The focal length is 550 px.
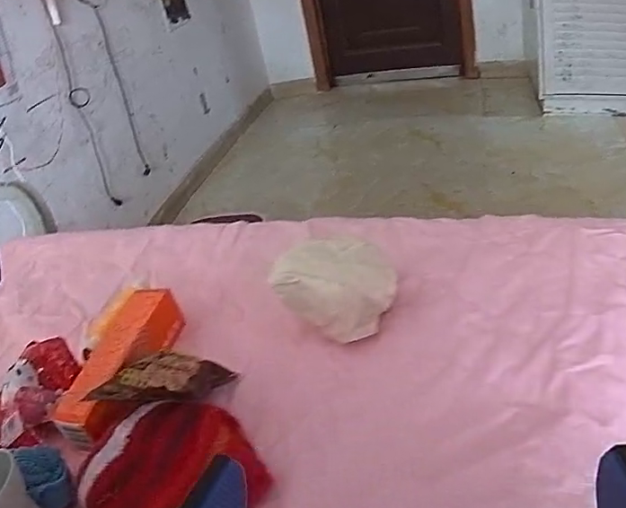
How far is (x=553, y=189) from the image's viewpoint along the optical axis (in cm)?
172.7

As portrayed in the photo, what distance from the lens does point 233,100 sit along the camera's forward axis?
8.792 ft

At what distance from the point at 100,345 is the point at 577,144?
210.3 cm

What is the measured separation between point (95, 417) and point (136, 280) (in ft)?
0.430

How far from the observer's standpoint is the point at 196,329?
0.933ft

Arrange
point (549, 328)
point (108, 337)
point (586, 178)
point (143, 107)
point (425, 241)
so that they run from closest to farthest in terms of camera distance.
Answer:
point (549, 328) < point (108, 337) < point (425, 241) < point (586, 178) < point (143, 107)

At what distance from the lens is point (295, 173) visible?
2.222 metres

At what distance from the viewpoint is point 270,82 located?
10.175 ft

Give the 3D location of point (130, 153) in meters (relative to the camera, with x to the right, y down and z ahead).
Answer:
(-0.652, -0.363, 1.863)

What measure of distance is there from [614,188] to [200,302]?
1.748 meters

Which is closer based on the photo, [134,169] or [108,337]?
[108,337]

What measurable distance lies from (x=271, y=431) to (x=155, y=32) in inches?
83.12

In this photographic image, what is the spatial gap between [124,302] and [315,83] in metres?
2.922

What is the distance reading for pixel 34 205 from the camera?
2.110 feet

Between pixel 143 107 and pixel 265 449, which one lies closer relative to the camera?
pixel 265 449

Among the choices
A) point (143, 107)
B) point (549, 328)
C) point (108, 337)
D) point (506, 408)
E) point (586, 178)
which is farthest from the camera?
point (143, 107)

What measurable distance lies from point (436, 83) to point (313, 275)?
9.224 feet

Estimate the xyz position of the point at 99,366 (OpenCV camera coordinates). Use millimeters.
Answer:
(-102, 50, 243)

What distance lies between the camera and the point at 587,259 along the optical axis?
246 mm

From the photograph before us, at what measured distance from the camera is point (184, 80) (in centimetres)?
222.0

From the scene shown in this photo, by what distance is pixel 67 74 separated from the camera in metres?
1.532

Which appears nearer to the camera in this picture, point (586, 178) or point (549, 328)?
point (549, 328)

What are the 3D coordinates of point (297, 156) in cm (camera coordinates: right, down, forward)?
(-7.2, -41.9, 235.9)
